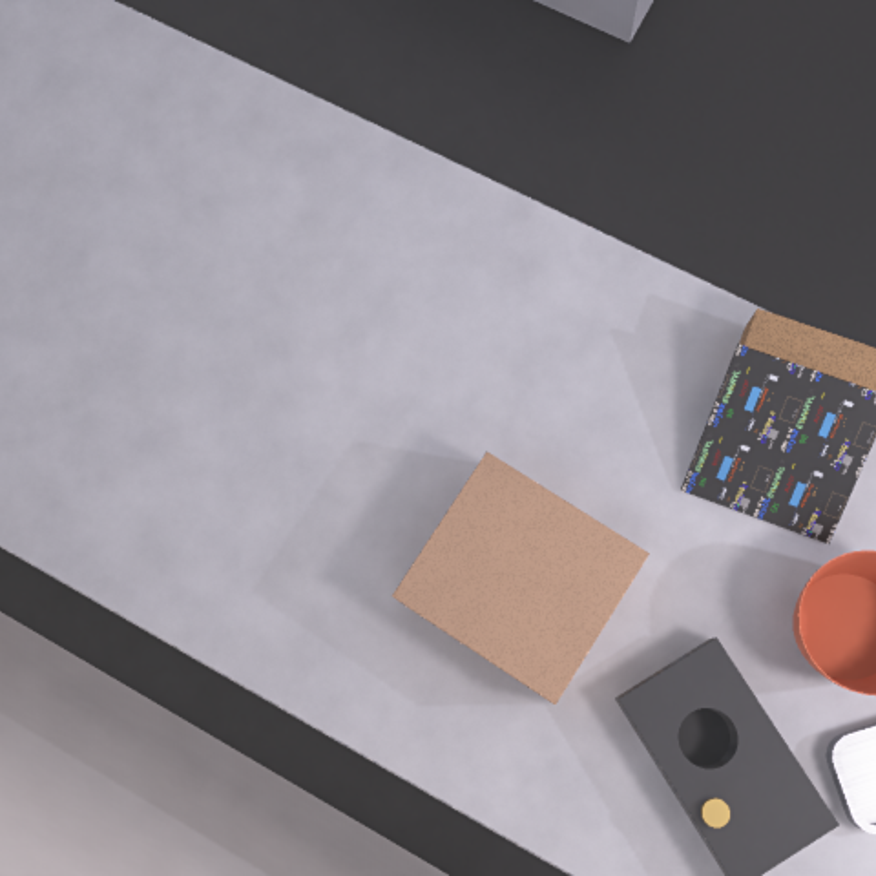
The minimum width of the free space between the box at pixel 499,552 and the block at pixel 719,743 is 4.6cm.
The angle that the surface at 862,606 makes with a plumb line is 90°.
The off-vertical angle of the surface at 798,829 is 90°.
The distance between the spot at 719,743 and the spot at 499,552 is 27.7cm.
